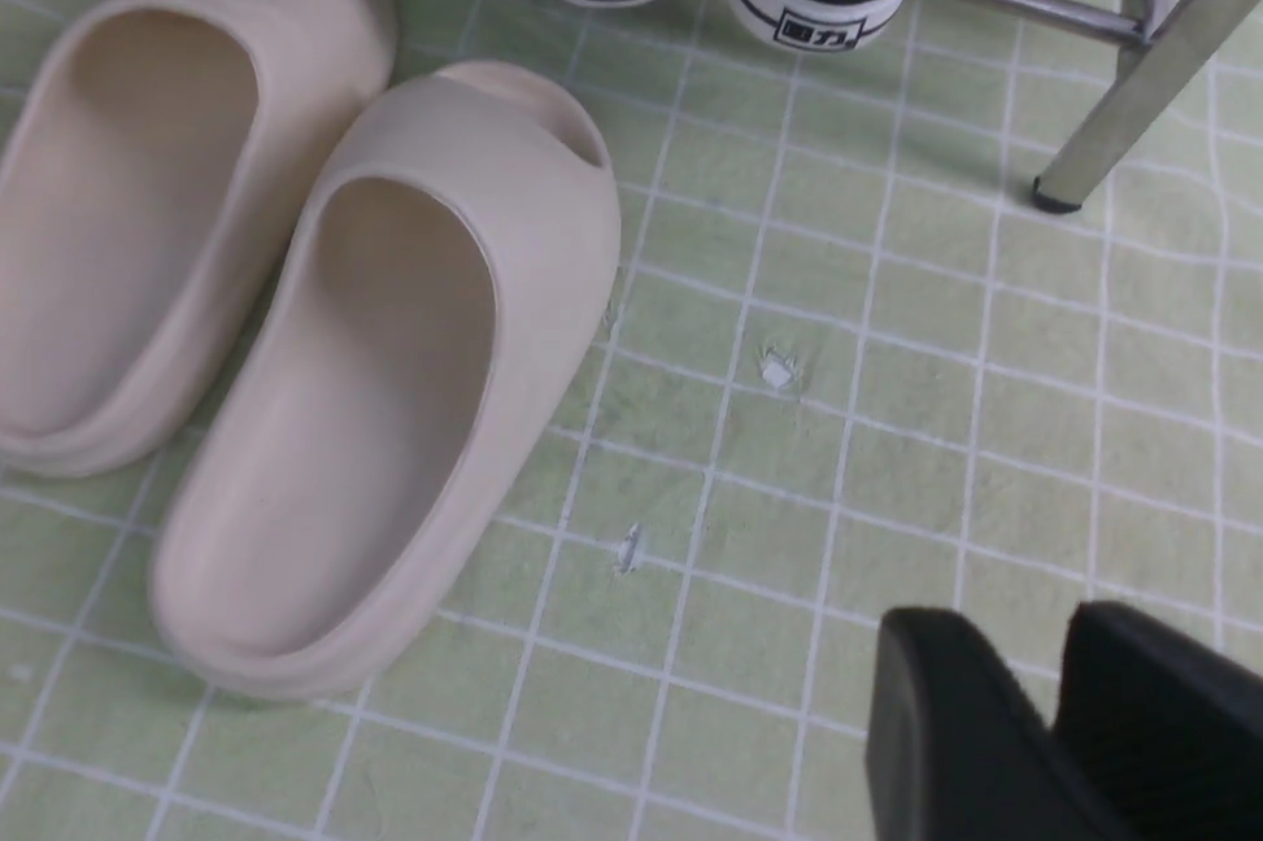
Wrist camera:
**Grasp planning: width of the cream slipper @ [452, 255]?
[A] 35mm
[B] 60mm
[C] 102mm**
[C] 102mm

**Tell me the distance between the camera and the cream slipper @ [452, 255].
[A] 63mm
[B] 452mm
[C] 235mm
[D] 122mm**
[B] 452mm

